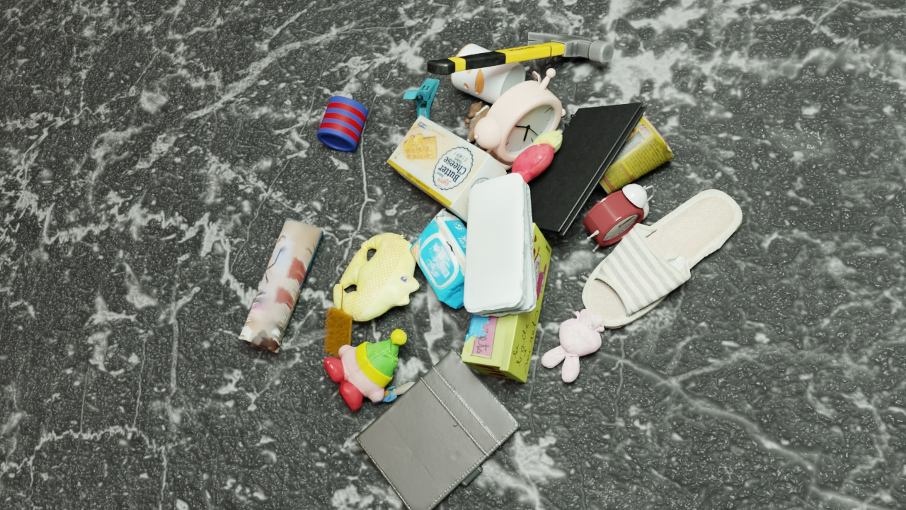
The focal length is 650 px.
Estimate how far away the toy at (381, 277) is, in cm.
108.7
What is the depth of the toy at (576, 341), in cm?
95.9
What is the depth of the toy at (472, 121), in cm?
113.5
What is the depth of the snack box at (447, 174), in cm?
107.9
